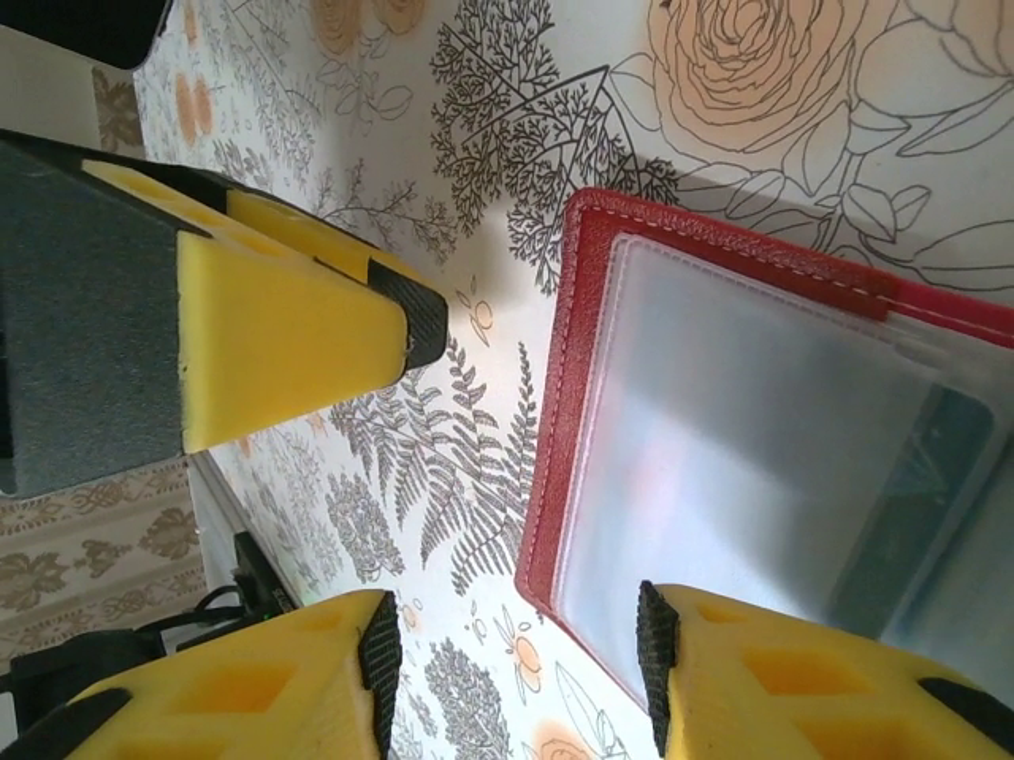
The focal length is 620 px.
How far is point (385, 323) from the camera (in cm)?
11.5
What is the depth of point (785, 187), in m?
0.093
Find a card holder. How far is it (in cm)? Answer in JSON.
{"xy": [772, 439], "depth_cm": 9.4}
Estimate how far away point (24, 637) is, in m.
0.614
